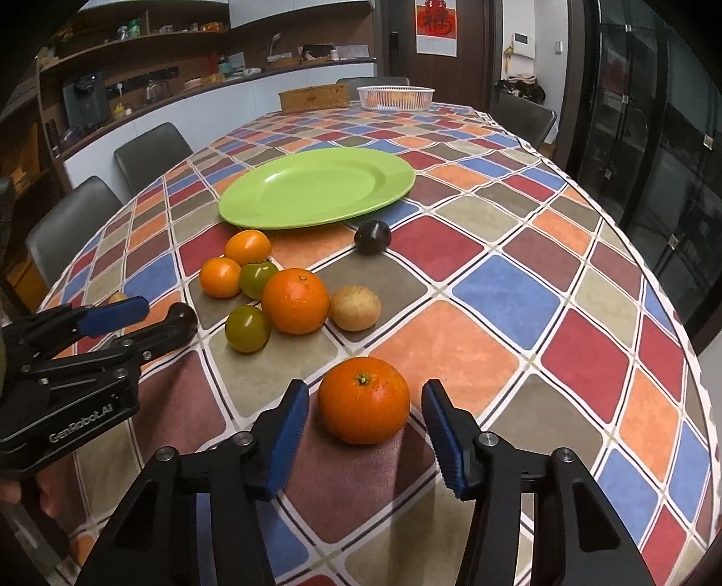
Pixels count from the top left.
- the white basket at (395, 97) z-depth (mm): 685
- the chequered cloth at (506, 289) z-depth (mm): 183
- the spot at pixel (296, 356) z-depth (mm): 156
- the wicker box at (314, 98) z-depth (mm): 773
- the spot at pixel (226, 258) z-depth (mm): 181
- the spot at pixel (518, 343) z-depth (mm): 154
